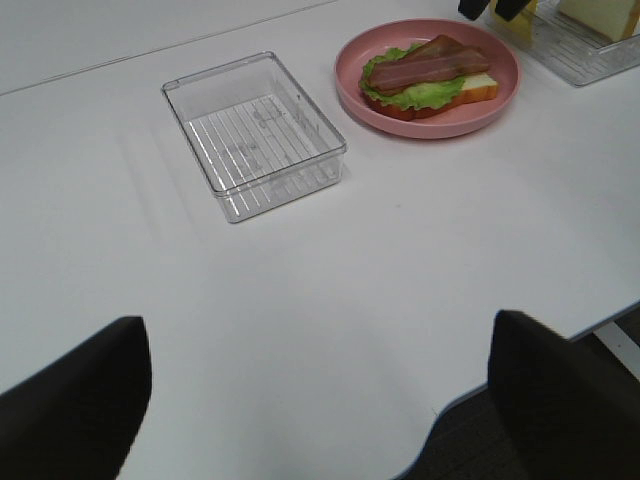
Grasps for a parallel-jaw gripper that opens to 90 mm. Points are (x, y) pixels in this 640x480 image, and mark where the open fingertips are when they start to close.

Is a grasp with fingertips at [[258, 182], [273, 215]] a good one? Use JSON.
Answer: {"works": true}

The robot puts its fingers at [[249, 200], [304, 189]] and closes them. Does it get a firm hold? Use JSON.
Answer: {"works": false, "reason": "too_narrow"}

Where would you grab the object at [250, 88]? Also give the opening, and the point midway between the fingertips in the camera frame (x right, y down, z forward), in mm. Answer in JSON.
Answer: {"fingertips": [[291, 132], [335, 117]], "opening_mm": 51, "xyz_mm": [-5, -99, 524]}

